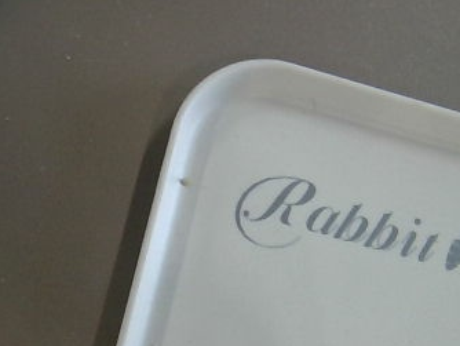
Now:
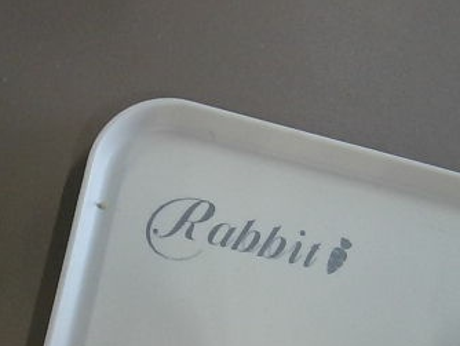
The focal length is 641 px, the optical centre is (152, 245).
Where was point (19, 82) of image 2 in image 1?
[95, 38]
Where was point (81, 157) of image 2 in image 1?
[164, 126]
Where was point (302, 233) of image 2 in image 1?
[417, 222]
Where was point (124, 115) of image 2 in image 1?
[214, 78]
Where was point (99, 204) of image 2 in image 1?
[183, 180]
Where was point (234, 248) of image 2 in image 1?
[337, 237]
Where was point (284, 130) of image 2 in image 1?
[401, 99]
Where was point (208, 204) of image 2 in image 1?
[308, 184]
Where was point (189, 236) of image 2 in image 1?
[285, 220]
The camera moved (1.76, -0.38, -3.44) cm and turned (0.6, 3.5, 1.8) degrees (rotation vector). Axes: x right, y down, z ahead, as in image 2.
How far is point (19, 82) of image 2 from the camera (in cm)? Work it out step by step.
Match in image 1: (95, 38)
Lens distortion: small
Corrected for the turn = (95, 38) rotated by (-0.6, -3.5, -1.8) degrees = (49, 46)
Parallax in y = 46 - 82 = -36 px
Pixels from centre = 46 - 245 = -199 px
Depth = (focal length * move down - pixels from centre * move ahead) / parallax = (641 * (-0.38) - (-199) * (-3.44)) / (-36) = (-243.58 - 684.56) / (-36) = -928.14 / (-36) = 25.8 cm
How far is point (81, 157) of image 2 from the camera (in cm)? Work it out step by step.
Match in image 1: (164, 126)
Lens distortion: small
Corrected for the turn = (164, 126) rotated by (-0.6, -3.5, -1.8) degrees = (121, 133)
Parallax in x = 121 - 81 = 40 px
Pixels from centre = 121 - 152 = -31 px
Depth = (focal length * move right - pixels from centre * move ahead) / parallax = (641 * 1.76 - (-31) * (-3.44)) / 40 = (1128.16 - 106.64) / 40 = 1021.52 / 40 = 25.5 cm
